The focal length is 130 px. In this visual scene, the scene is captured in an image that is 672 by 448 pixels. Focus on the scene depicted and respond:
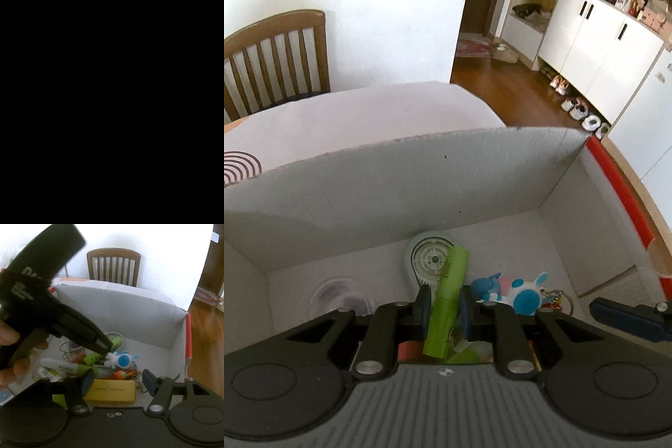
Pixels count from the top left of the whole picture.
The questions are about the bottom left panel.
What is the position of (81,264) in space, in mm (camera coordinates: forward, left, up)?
(1112, 314, 715)

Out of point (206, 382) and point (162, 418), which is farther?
point (206, 382)

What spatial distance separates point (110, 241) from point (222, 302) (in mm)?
2266

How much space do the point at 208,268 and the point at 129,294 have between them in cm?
269.9

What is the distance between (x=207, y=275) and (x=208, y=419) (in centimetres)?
287.4

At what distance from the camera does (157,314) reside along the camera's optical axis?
0.711 feet

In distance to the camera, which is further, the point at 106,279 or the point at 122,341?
the point at 106,279

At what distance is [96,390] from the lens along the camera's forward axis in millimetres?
158

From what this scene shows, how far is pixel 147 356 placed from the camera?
255 millimetres

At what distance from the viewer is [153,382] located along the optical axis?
94 mm

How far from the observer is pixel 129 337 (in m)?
0.285

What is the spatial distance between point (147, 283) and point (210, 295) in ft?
6.292

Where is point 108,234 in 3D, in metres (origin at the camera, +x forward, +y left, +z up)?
(0.823, 0.045, 0.851)

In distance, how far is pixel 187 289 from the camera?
95.4 centimetres

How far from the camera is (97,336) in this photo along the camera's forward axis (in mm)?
108

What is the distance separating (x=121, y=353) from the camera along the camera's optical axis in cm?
24.5

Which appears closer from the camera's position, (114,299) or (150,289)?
(114,299)

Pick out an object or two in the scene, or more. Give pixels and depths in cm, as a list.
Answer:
- chair (113,267): 103.8 cm
- wood floor (208,344): 121.5 cm
- blue-and-white toy (121,360): 19.5 cm
